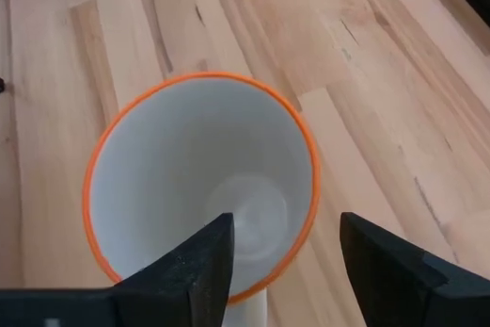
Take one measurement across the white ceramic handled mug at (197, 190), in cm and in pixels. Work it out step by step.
Actual size ≈ 8.7 cm
Edge pixels: (96, 147), (306, 237)
Apparent size = √((306 − 96)² + (237 − 147)²) = 228 px
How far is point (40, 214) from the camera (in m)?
0.232
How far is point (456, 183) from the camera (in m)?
0.196
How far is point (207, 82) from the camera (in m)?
0.123
